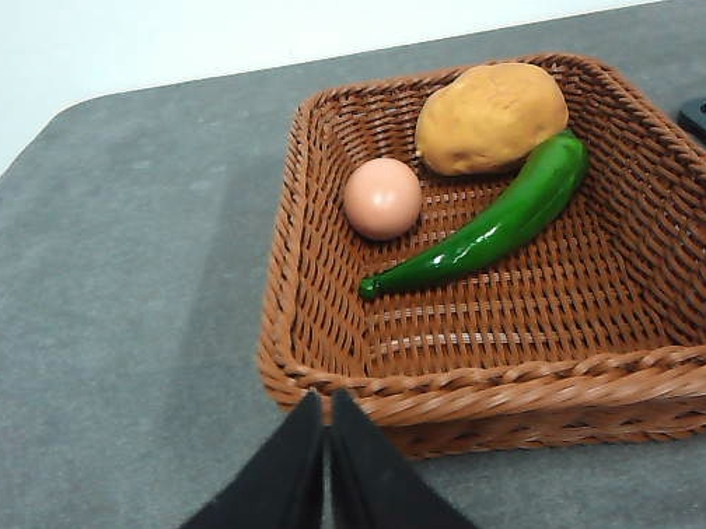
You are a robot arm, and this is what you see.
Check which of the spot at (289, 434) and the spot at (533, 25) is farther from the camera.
It would be the spot at (533, 25).
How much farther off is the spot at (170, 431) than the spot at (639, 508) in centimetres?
About 5.6cm.
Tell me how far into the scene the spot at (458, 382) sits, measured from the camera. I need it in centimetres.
I'd estimate 19.8cm.
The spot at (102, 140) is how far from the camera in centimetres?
Roughly 60.2cm.
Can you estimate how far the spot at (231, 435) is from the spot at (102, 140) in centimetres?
~42.4cm
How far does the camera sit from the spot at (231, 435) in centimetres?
Roughly 27.6cm from the viewpoint.
